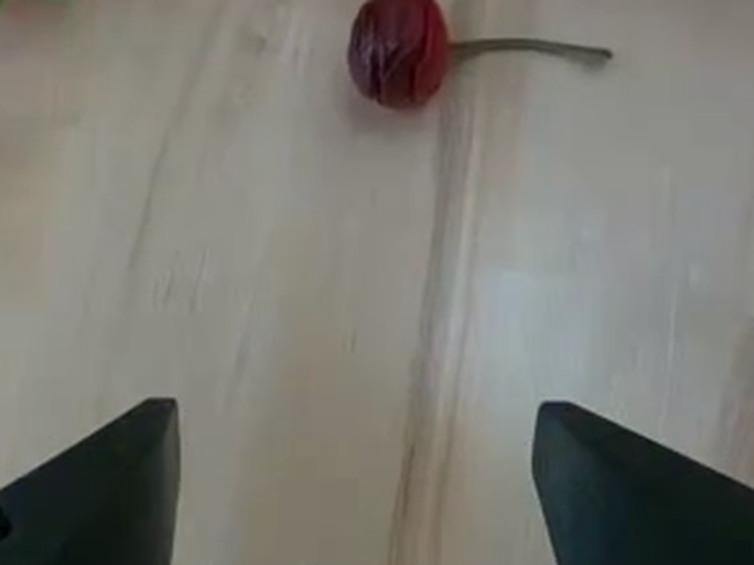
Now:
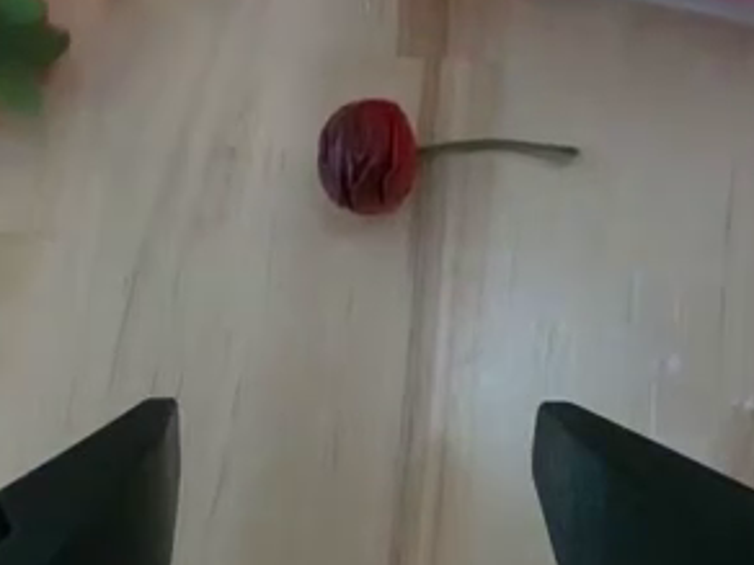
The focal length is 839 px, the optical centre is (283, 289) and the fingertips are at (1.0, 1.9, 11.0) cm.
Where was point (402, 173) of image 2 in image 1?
[434, 66]
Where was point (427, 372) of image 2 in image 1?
[447, 282]
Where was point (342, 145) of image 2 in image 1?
[374, 34]
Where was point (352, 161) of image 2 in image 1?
[384, 50]
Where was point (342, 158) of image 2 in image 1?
[373, 47]
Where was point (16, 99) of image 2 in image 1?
out of view
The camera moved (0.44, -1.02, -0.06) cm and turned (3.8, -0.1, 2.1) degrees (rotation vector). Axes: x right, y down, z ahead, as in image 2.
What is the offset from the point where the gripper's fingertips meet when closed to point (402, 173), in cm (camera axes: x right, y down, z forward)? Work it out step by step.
Same point in image 1: (434, 66)
Lens distortion: small
With the camera's turn undone = (434, 66) rotated by (-3.8, 0.1, -2.1) degrees = (426, 119)
Disparity in y = 119 − 173 = -54 px
Pixels from centre = 119 − 289 = -170 px
Depth = (focal length × move down − pixels from centre × move ahead) ÷ disparity = (839 × (-1.02) − (-170) × (-0.06)) ÷ (-54) = (-855.78 − 10.2) ÷ (-54) = -865.98 ÷ (-54) = 16.0 cm
Right of the camera = (x − centre x) × depth ÷ focal length = (402 − 283) × 16.0 ÷ 839 = 2.3 cm
Down from the camera = (y − centre y) × depth ÷ focal length = (173 − 289) × 16.0 ÷ 839 = -2.2 cm
From the fingertips = (right, down, depth) − fingertips = (2.3, -2.2, 16.0) − (1.0, 1.9, 11.0) = (1.3, -4.1, 5.0) cm
If I closed now, would that point be between the fingertips? no
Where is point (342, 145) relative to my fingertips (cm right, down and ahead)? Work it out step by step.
Same point in image 1: (374, 34)
Lens distortion: small
With the camera's turn undone = (374, 34) rotated by (-3.8, 0.1, -2.1) degrees = (366, 91)
Disparity in y = 91 − 145 = -54 px
Pixels from centre = 91 − 289 = -198 px
Depth = (focal length × move down − pixels from centre × move ahead) ÷ disparity = (839 × (-1.02) − (-198) × (-0.06)) ÷ (-54) = (-855.78 − 11.88) ÷ (-54) = -867.66 ÷ (-54) = 16.1 cm
Right of the camera = (x − centre x) × depth ÷ focal length = (342 − 283) × 16.1 ÷ 839 = 1.1 cm
Down from the camera = (y − centre y) × depth ÷ focal length = (145 − 289) × 16.1 ÷ 839 = -2.8 cm
From the fingertips = (right, down, depth) − fingertips = (1.1, -2.8, 16.1) − (1.0, 1.9, 11.0) = (0.1, -4.7, 5.1) cm
If I closed now, would that point be between the fingertips? no
